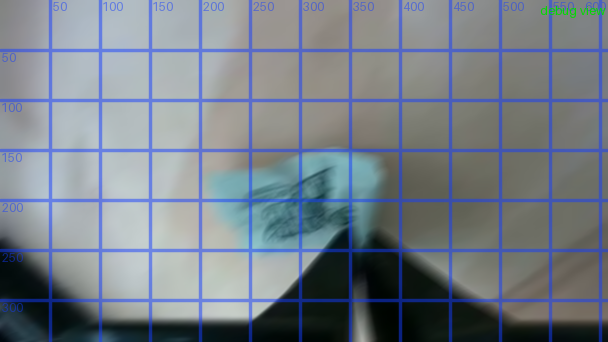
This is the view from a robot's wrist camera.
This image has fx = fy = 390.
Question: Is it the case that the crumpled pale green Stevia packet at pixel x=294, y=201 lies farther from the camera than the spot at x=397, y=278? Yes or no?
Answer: Yes

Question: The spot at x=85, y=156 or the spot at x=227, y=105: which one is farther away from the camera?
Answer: spot at x=85, y=156

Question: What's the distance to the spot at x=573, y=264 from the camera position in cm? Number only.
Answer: 8.8

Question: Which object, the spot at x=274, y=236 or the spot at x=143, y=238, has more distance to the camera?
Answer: spot at x=143, y=238

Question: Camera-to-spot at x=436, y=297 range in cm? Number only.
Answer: 6.6

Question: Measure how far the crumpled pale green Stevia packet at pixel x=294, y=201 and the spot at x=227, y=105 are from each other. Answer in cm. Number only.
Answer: 3.4

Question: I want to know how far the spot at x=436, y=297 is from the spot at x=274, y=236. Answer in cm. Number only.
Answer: 6.4

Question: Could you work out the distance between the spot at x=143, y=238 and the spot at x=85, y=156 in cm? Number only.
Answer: 3.8

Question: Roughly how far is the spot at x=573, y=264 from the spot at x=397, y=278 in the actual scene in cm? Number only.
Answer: 4.9

